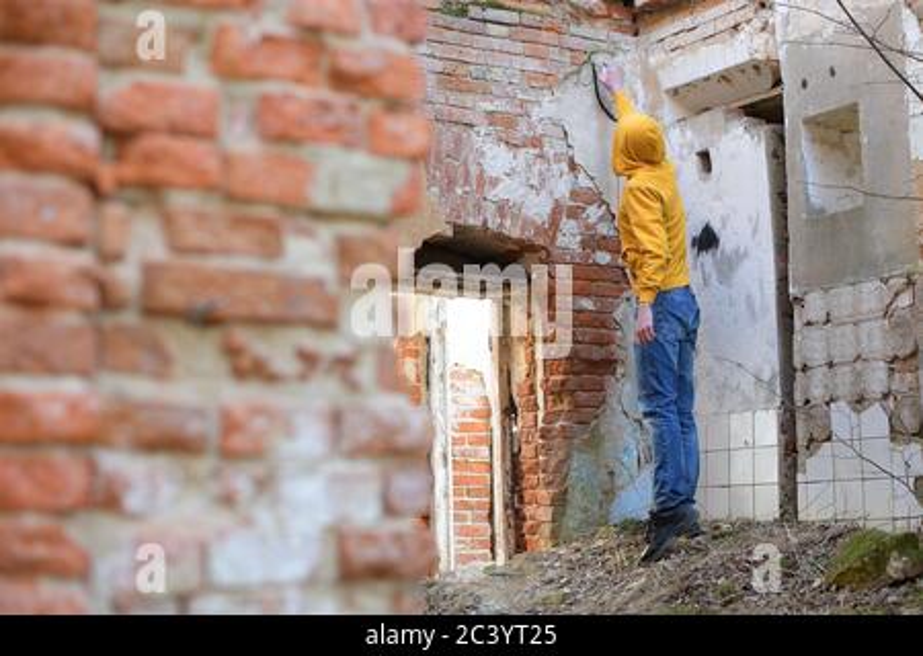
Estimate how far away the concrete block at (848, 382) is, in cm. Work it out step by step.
Edge pixels: (848, 363), (848, 403)
True size ≈ 18.6 cm
Size in the image = 403 − 363 = 40 px
Focal length ≈ 1520 px
Distance = focal length × true size / size in the image = 1520 × 18.6 / 40 = 706.8 cm
